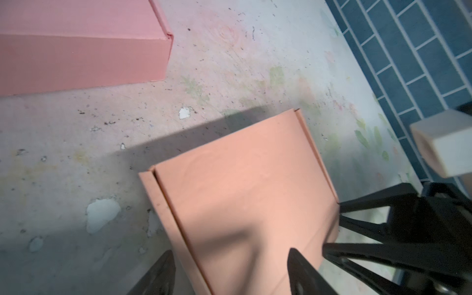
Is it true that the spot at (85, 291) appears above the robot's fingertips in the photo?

no

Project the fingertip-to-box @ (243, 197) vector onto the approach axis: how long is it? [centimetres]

3.1 cm

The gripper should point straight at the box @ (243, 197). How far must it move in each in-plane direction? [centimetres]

right by 1.1 cm, up by 1.5 cm

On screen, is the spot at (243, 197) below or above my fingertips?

above

